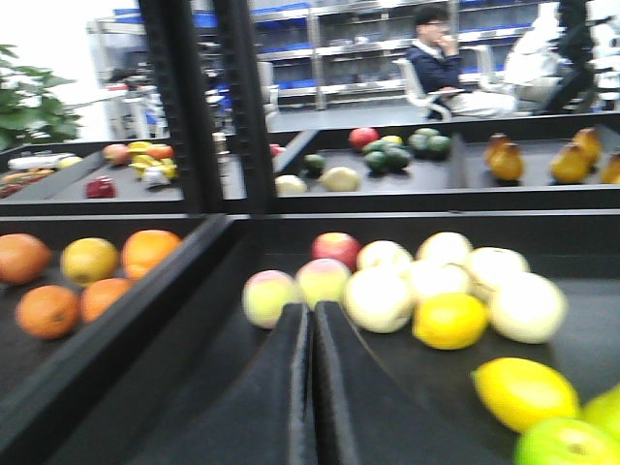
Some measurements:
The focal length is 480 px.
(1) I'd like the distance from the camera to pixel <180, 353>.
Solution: Approx. 598 millimeters
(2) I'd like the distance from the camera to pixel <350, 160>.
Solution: Approx. 1467 millimeters
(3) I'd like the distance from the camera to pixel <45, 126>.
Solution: Approx. 2627 millimeters
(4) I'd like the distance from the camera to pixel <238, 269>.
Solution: Approx. 827 millimeters
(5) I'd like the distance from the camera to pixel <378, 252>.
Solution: Approx. 693 millimeters
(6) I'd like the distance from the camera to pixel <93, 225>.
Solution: Approx. 969 millimeters
